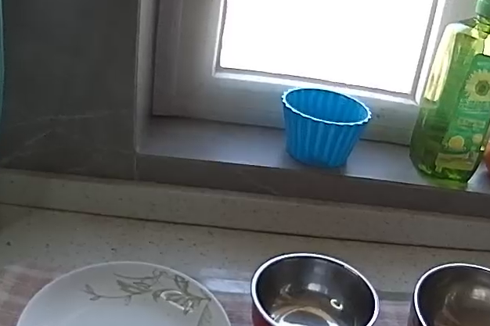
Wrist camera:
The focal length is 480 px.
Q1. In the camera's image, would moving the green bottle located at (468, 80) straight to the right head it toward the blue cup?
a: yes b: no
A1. b

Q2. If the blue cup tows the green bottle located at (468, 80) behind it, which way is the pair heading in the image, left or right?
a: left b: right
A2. a

